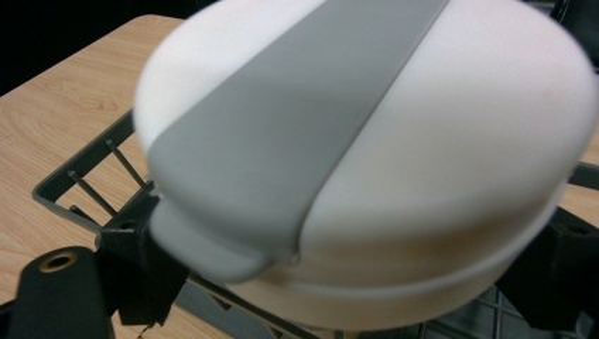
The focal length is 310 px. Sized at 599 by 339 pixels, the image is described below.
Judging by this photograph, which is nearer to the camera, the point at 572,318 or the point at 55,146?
the point at 572,318

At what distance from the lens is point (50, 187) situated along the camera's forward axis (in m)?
0.122

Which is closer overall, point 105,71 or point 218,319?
point 218,319

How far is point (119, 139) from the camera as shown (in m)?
0.145

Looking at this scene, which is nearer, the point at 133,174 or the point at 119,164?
the point at 133,174

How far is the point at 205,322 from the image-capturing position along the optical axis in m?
0.180

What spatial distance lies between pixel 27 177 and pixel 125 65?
18.1 centimetres

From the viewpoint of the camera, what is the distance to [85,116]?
325 mm

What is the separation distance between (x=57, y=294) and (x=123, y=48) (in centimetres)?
45.7

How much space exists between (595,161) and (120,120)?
0.316 metres

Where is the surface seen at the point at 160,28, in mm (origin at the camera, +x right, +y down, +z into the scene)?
(-203, -206, 448)

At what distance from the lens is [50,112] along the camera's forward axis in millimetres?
336

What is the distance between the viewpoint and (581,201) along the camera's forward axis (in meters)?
0.208

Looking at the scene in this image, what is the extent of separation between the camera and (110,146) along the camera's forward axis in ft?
0.460

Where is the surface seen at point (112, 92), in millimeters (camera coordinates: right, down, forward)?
(-214, -88, 349)

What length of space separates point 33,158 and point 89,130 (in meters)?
0.053

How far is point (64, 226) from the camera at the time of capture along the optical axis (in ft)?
0.767
